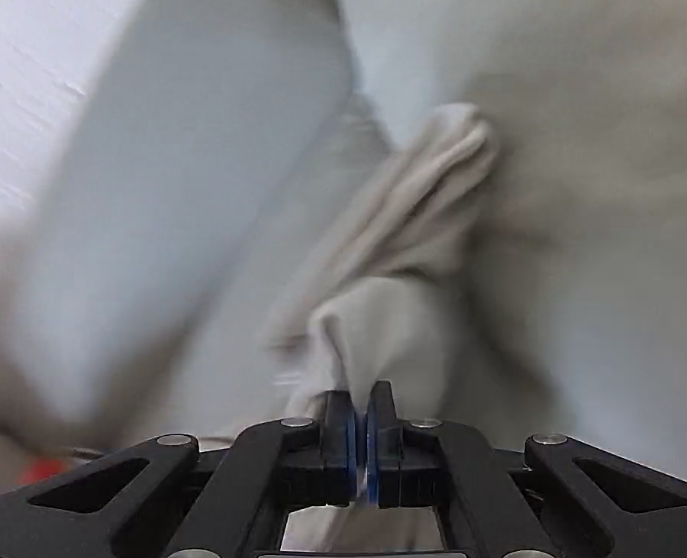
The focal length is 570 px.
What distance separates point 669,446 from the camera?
0.189m

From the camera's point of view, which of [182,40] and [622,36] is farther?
[182,40]

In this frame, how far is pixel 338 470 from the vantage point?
91 millimetres

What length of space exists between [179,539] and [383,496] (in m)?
0.040

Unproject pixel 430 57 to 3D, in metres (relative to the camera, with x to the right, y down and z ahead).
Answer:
(0.058, -0.150, 0.362)

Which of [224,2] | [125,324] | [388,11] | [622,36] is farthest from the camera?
[125,324]

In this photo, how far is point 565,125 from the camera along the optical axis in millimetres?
244

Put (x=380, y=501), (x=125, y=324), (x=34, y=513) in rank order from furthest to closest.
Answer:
(x=125, y=324), (x=380, y=501), (x=34, y=513)

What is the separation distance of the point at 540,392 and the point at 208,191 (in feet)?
1.516

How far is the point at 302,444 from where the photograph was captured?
0.319 feet

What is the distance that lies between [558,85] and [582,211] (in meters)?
0.065

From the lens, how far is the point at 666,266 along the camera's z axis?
7.64 inches

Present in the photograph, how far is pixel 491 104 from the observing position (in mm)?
296

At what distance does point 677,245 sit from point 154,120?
557 millimetres

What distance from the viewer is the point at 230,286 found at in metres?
0.650

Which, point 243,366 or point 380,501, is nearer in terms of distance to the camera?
point 380,501

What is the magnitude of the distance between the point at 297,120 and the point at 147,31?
0.196 m

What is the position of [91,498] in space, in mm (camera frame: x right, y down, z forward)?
(-38, 33, 75)

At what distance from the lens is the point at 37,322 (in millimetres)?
796

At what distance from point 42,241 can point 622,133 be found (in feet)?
2.441

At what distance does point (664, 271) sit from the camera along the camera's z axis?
195 millimetres

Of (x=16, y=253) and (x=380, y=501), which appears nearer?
(x=380, y=501)

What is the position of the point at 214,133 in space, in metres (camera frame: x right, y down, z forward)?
(-0.142, -0.157, 0.594)
